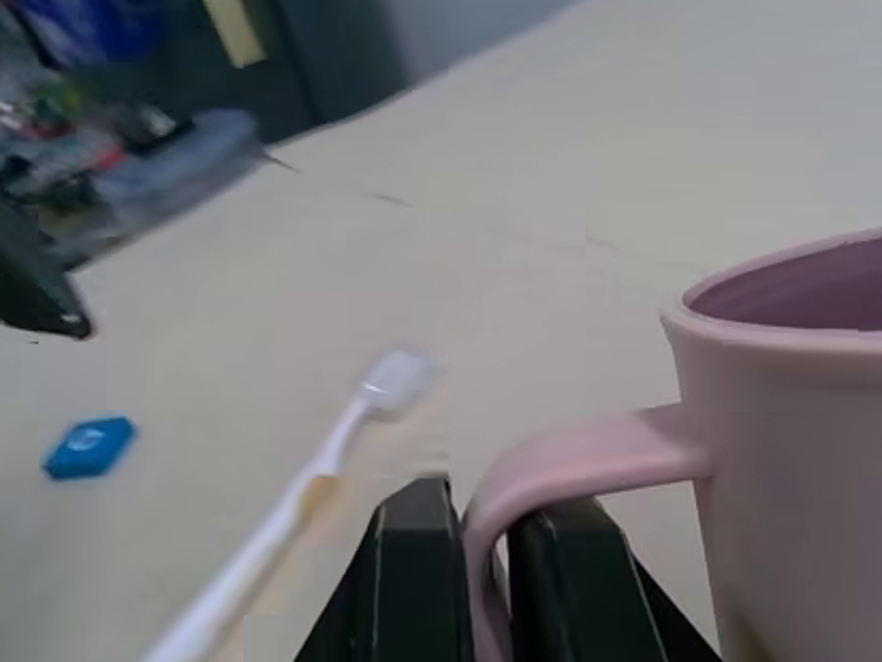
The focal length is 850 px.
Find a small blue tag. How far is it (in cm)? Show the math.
Position in the image: (88, 447)
Edges: (57, 481), (122, 416)
Apparent span = √((122 - 57)² + (481 - 416)²) = 92 px
Physical span ≈ 4.0 cm
Distance from the camera = focal length · physical span / apparent span = 850 · 4.0 / 92 = 37.0 cm
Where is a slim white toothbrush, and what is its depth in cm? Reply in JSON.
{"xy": [261, 554], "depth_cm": 28.1}
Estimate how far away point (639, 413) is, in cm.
8.8
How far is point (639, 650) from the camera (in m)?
0.07
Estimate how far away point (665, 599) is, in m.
0.07
